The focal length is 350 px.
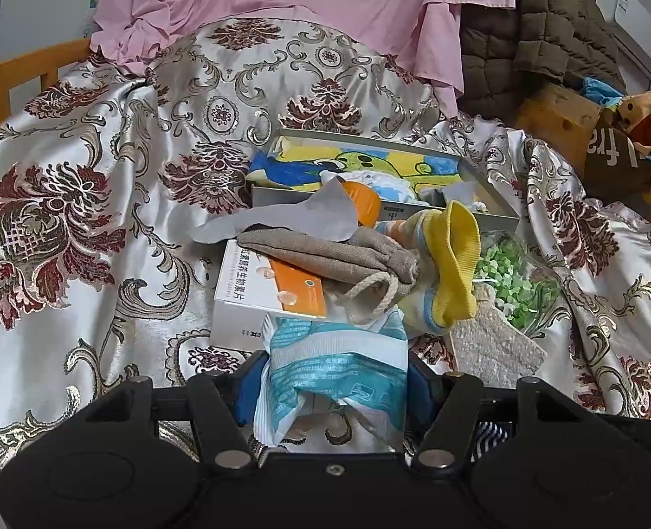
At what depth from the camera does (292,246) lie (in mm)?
260

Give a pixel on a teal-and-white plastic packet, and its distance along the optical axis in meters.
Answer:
(336, 351), 0.129 meters

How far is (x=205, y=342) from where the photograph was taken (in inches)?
9.13

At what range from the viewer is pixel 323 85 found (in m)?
0.628

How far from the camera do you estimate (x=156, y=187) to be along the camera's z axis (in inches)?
14.60

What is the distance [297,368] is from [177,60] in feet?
2.319

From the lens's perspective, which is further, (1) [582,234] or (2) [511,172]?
(2) [511,172]

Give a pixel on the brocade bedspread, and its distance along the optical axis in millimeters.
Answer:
[76,187], 251 millimeters

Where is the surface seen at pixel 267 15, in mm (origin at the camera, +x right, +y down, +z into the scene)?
(-149, -618, 691)

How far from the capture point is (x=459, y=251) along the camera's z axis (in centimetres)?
26.4

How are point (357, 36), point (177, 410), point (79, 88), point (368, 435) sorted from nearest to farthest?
point (177, 410) → point (368, 435) → point (79, 88) → point (357, 36)

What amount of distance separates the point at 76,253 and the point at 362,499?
24.1 centimetres

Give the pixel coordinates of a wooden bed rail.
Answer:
(7,77)

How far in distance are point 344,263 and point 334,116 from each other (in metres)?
0.477

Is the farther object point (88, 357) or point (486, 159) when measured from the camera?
point (486, 159)

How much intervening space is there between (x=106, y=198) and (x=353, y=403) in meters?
0.270

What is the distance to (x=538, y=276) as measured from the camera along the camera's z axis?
12.29 inches

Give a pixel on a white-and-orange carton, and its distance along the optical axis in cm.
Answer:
[257,290], 23.4 cm

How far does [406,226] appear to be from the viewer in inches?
11.32

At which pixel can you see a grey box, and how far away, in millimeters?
(493,215), 405 millimeters

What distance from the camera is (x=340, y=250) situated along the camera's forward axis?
25.7 centimetres

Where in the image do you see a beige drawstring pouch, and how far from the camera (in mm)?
(331, 253), 257 mm

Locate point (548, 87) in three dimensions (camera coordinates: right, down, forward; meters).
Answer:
(0.558, -0.456, 0.665)
